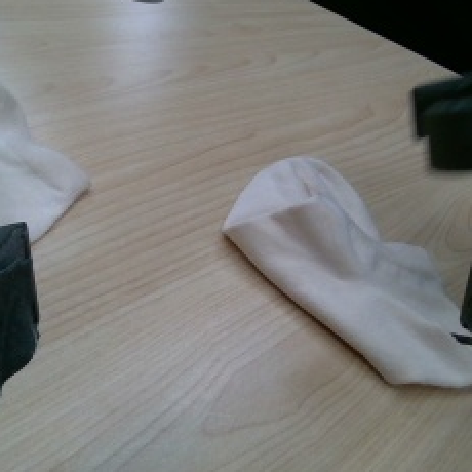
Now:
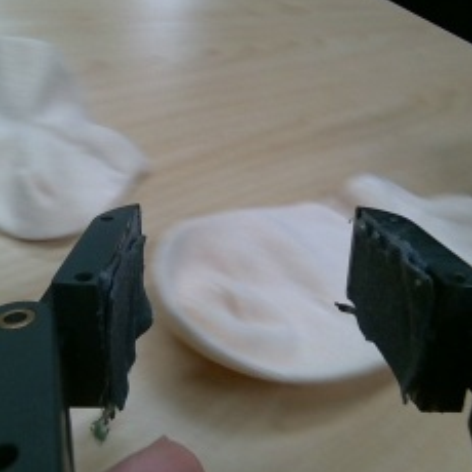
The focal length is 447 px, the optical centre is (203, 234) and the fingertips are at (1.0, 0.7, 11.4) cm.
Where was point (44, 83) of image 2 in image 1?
out of view
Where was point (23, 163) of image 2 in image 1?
out of view
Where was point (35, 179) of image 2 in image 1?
out of view
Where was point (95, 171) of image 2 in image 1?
[35, 190]
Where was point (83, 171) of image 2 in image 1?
[22, 191]
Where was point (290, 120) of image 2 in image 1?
[237, 134]
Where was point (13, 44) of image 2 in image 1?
out of view
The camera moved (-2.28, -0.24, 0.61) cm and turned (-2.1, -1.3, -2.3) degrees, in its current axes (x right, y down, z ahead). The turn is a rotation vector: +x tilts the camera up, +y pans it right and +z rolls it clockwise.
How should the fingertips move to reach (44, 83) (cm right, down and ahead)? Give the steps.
In image 1: out of view, so can't triangulate
Depth by eye ~ 19.6 cm
Right of the camera = (x - centre x) * depth / focal length = (44 - 203) * 19.6 / 447 = -7.0 cm
Down from the camera = (y - centre y) * depth / focal length = (83 - 234) * 19.6 / 447 = -6.6 cm
Offset = (right, down, depth) - fingertips = (-7.0, -6.6, 19.6) - (1.0, 0.7, 11.4) = (-8.0, -7.3, 8.2) cm
Between the fingers? no
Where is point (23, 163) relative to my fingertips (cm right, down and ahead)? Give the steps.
In image 1: out of view, so can't triangulate
Depth by eye ~ 17.6 cm
Right of the camera = (x - centre x) * depth / focal length = (23 - 203) * 17.6 / 447 = -7.1 cm
Down from the camera = (y - centre y) * depth / focal length = (163 - 234) * 17.6 / 447 = -2.8 cm
Offset = (right, down, depth) - fingertips = (-7.1, -2.8, 17.6) - (1.0, 0.7, 11.4) = (-8.1, -3.5, 6.2) cm
Between the fingers? no
